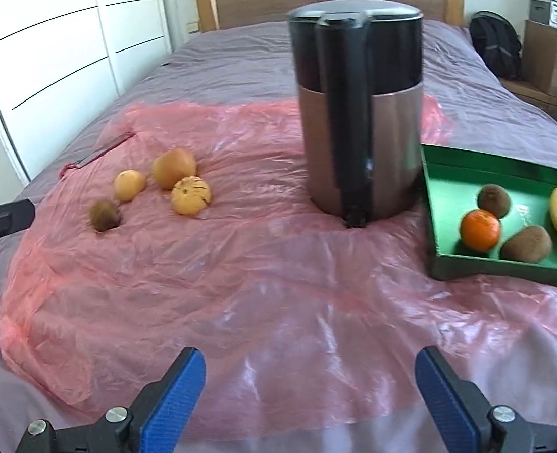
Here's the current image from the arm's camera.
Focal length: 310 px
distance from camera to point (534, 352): 16.9 cm
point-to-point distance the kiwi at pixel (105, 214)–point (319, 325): 34.6 cm
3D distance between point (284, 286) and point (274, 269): 2.2 cm
